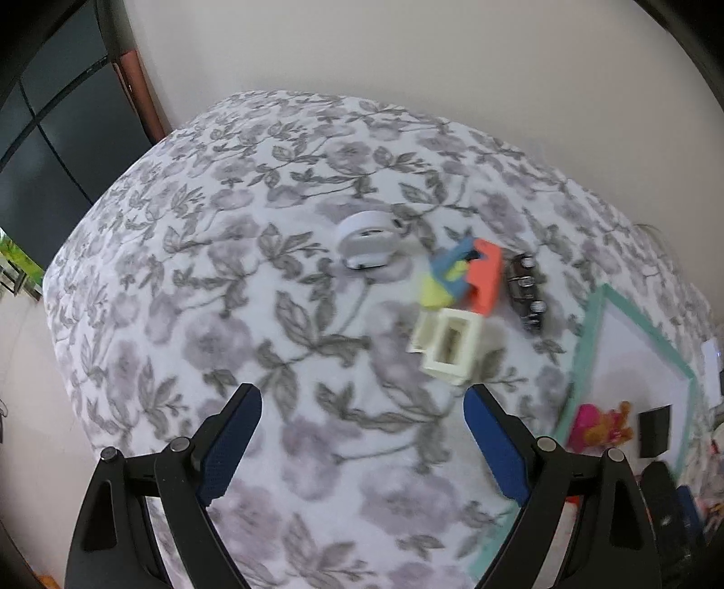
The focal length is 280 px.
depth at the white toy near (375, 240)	24.6 centimeters
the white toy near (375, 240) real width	5.8 centimeters
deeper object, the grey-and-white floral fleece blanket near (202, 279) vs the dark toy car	the grey-and-white floral fleece blanket
